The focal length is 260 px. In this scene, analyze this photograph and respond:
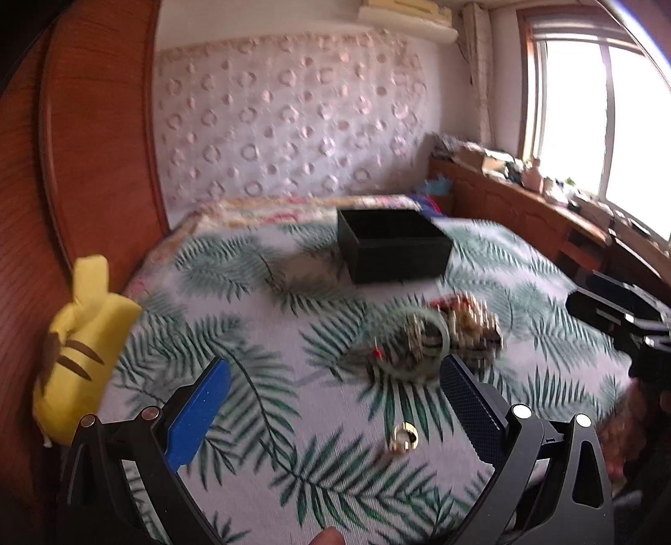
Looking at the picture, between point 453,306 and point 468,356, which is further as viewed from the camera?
point 453,306

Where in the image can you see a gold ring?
(404, 438)

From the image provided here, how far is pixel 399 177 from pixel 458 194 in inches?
22.88

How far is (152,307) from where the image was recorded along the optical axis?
10.41 inches

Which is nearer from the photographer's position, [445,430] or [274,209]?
[445,430]

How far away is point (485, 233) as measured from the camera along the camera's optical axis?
46.9 cm

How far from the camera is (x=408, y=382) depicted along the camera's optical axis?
7.89 inches

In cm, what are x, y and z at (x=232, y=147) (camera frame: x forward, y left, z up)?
(176.0, 82.7, 111.5)

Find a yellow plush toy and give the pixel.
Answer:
[80, 348]

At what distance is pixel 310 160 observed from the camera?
196.0 centimetres

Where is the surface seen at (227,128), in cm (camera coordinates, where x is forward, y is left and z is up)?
(165.3, 85.9, 125.3)

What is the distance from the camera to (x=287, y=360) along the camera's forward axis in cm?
21.9

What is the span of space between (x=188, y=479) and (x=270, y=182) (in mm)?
2176

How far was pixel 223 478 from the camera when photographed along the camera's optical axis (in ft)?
0.42

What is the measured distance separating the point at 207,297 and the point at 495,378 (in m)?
0.33

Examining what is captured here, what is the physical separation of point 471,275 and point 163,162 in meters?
2.35

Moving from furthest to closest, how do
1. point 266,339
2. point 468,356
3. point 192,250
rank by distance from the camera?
1. point 192,250
2. point 266,339
3. point 468,356

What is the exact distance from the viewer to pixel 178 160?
1.69 m

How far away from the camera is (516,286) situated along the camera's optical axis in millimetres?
317
